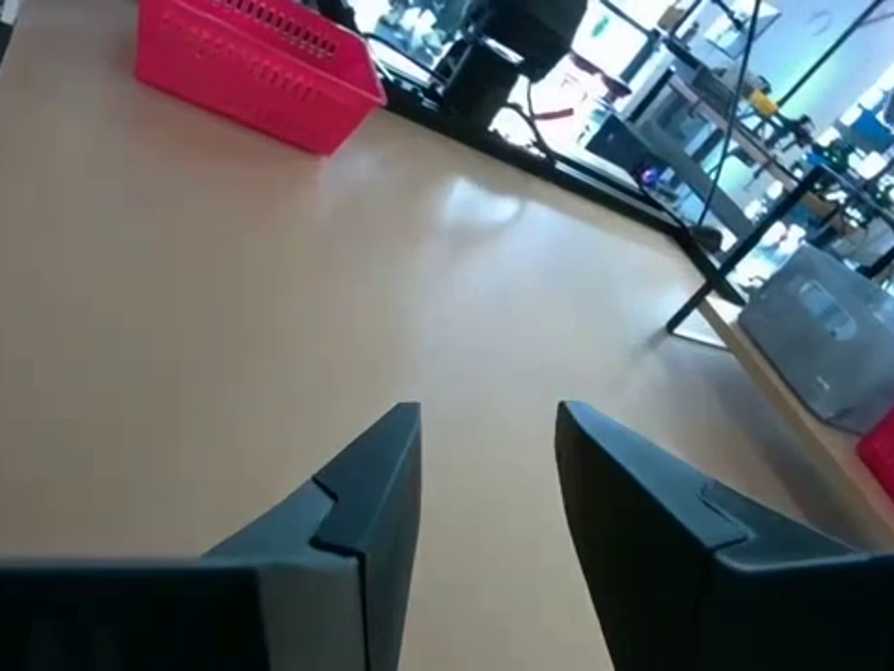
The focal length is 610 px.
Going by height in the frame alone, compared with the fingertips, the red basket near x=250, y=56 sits higher.
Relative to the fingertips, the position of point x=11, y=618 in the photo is lower.
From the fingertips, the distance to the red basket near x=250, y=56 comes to 32.4 cm.
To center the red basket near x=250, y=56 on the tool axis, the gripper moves 12.6 cm left and 8.4 cm up.
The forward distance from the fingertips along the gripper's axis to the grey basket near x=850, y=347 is 32.5 cm.
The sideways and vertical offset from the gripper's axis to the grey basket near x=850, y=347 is 28.6 cm right and 10.9 cm down.
